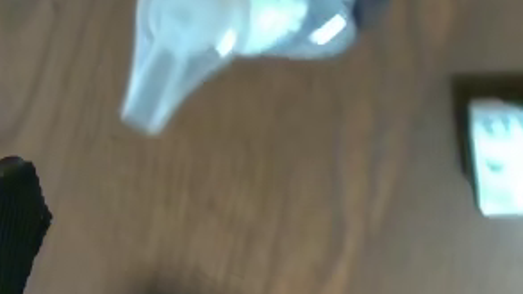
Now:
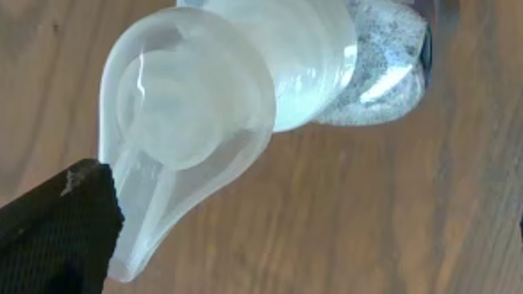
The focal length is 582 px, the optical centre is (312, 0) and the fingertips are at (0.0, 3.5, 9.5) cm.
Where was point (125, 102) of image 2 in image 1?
[157, 12]
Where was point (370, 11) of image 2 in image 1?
out of view
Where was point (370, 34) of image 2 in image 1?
out of view
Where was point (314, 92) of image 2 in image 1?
[277, 24]
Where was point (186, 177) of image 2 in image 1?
[195, 61]
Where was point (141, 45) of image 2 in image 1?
out of view
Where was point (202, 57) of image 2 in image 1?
out of view
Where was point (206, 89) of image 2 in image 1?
[210, 3]
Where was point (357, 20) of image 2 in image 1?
out of view
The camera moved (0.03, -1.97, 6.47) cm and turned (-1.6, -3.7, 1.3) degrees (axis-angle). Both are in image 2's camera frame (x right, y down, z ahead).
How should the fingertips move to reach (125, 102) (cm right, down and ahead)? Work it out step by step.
Same point in image 1: (157, 12)
Lens distortion: small
With the camera's turn undone = (157, 12) rotated by (1.6, 3.7, -1.3) degrees = (197, -1)
Disparity in y = -1 - 102 = -103 px
Pixels from centre = -1 - 0 = -1 px
Depth = (focal length · move down - pixels from centre · move ahead) / disparity = (582 · (-1.97) - (-1) · 6.47) / (-103) = (-1146.54 - (-6.47)) / (-103) = -1140.07 / (-103) = 11.1 cm
Right of the camera = (x - centre x) · depth / focal length = (125 - 312) · 11.1 / 582 = -3.6 cm
Down from the camera = (y - centre y) · depth / focal length = (102 - 0) · 11.1 / 582 = 1.9 cm
Offset = (right, down, depth) - fingertips = (-3.6, 1.9, 11.1) - (0.0, 3.5, 9.5) = (-3.6, -1.6, 1.6) cm
Is that point where the fingertips would close? no
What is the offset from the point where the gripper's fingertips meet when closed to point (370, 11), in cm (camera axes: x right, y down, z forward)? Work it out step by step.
Same point in image 1: out of view, so can't triangulate
Depth ≈ 15.7 cm
Right of the camera = (x - centre x) · depth / focal length = (370 - 312) · 15.7 / 582 = 1.6 cm
Down from the camera = (y - centre y) · depth / focal length = (11 - 0) · 15.7 / 582 = 0.3 cm
Offset = (right, down, depth) - fingertips = (1.6, 0.3, 15.7) - (0.0, 3.5, 9.5) = (1.6, -3.2, 6.2) cm
Is that point where the fingertips would close? no
